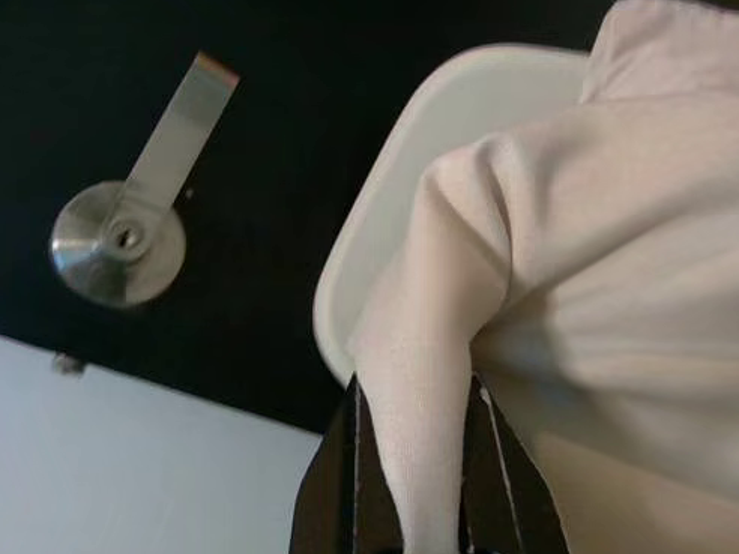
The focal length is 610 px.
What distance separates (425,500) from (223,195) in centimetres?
29.3

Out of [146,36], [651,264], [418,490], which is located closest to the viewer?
[418,490]

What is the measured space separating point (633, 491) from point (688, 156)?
2.23 inches

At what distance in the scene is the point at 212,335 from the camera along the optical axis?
0.350 m

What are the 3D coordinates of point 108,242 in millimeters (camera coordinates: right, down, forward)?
(-137, -18, 320)

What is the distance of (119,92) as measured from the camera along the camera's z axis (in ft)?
1.024

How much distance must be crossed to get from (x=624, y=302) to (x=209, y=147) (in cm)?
27.9

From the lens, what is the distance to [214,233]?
0.343 meters

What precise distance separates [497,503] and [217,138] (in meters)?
0.301

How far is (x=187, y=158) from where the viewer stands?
32.9cm

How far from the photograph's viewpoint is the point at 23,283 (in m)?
0.312

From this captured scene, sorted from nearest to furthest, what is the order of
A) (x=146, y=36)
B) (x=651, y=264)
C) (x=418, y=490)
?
(x=418, y=490) < (x=651, y=264) < (x=146, y=36)

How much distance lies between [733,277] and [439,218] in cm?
4.6

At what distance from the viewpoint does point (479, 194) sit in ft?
0.342

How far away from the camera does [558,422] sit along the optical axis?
0.356ft

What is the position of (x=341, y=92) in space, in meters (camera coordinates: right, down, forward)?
(-0.016, -0.106, 0.352)

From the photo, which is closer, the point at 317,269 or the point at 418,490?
the point at 418,490

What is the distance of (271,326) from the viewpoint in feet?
1.187

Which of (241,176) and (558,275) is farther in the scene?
(241,176)

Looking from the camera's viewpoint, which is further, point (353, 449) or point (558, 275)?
point (558, 275)

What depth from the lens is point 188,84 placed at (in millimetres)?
321

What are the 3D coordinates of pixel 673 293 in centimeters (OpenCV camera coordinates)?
(4.8, 0.3, 9.6)
